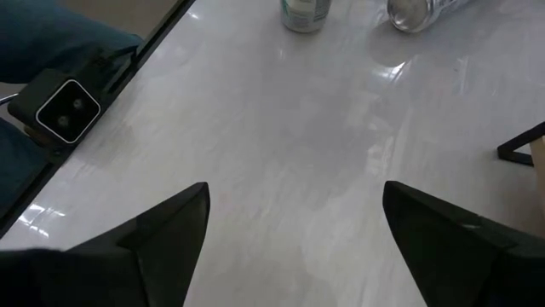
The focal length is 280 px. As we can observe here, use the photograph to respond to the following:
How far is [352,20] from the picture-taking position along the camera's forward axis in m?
0.331

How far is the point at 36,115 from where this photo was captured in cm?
19.9

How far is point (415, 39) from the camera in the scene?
323 mm

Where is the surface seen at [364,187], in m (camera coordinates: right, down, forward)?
(0.083, 0.029, 0.244)

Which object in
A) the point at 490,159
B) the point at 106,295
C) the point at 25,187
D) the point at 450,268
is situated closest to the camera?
the point at 106,295

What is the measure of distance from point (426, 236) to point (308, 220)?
0.492ft

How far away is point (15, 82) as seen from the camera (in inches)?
20.21

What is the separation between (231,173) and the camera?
24.3 centimetres

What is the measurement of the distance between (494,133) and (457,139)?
0.041 metres

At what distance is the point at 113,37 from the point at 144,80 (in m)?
0.329

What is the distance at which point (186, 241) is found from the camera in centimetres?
8.3

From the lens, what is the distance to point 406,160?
0.256 m

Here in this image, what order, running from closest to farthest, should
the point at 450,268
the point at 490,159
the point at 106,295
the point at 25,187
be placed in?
the point at 106,295, the point at 450,268, the point at 25,187, the point at 490,159

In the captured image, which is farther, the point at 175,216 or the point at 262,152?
the point at 262,152

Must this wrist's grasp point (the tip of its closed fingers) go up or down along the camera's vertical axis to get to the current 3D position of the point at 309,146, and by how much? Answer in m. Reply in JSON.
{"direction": "up", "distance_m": 0.026}

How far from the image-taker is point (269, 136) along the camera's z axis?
0.854 ft

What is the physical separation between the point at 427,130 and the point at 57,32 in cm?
59.9

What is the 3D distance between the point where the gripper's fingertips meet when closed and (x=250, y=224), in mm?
125

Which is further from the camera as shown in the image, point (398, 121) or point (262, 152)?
point (398, 121)

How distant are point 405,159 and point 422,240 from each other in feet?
0.625

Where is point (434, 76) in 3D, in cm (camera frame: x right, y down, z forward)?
(18.0, -8.4, 30.0)

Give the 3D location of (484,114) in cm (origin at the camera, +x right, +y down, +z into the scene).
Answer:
(22.0, -4.0, 28.2)

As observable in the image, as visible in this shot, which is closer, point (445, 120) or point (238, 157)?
point (238, 157)

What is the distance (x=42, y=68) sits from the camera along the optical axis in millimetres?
506

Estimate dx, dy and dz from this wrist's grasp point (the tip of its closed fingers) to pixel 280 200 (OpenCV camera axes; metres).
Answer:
(-0.002, 0.021, 0.126)

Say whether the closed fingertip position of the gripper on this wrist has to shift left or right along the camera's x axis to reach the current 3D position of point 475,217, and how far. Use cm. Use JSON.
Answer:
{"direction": "right", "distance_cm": 4.5}

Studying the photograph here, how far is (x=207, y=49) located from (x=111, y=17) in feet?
4.541
